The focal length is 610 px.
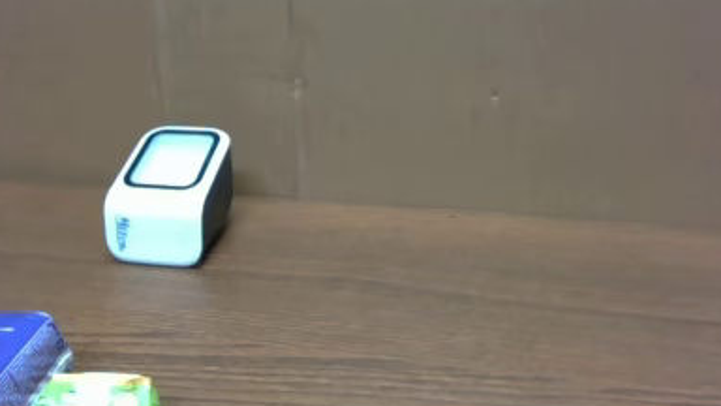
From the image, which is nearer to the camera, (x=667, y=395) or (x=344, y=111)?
(x=667, y=395)

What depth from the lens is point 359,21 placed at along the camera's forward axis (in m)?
0.583

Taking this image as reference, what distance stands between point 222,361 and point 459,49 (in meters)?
0.357

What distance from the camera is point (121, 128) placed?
66.5 centimetres

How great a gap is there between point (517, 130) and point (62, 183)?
513 mm

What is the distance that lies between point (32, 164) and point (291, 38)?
1.178 ft

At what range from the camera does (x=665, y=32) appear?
1.799 ft

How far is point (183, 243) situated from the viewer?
50.4cm

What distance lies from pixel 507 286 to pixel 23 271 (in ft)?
1.341

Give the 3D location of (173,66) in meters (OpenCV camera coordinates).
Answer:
(-0.196, -0.142, 0.628)

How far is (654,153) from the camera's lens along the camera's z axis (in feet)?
1.925

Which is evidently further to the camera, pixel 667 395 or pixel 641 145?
pixel 641 145

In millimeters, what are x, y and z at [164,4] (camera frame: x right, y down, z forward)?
(-198, -199, 605)

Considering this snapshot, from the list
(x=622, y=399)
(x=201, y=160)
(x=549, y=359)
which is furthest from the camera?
(x=201, y=160)

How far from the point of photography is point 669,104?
570mm

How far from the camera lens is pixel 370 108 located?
2.009ft

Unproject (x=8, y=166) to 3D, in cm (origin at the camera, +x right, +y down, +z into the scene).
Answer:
(-42.7, -4.5, 70.9)

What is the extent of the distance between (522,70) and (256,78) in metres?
0.259

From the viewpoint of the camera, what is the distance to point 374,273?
511 millimetres

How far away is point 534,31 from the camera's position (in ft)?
1.849

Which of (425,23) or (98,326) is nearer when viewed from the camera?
(98,326)

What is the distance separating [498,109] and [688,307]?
237 mm

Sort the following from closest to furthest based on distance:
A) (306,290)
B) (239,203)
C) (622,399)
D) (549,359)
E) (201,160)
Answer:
(622,399) < (549,359) < (306,290) < (201,160) < (239,203)
